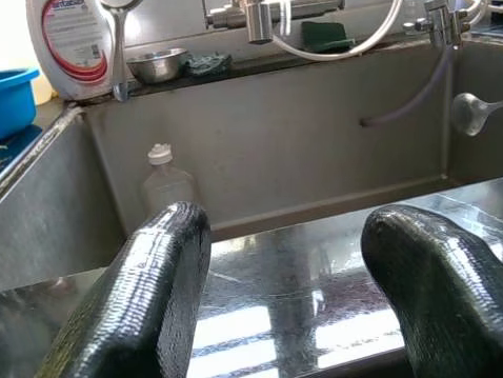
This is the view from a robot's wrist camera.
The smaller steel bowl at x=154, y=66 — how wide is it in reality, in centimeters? Approximately 3.8 centimeters.
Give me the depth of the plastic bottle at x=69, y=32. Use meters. I'd estimate 0.507 meters.
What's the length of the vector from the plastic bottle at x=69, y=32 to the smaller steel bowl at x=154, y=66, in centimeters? Roughly 10.5 centimeters.
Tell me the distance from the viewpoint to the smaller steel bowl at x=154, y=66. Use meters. Maybe 0.543 meters.
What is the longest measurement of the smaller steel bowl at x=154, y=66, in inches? Probably 2.8 inches.
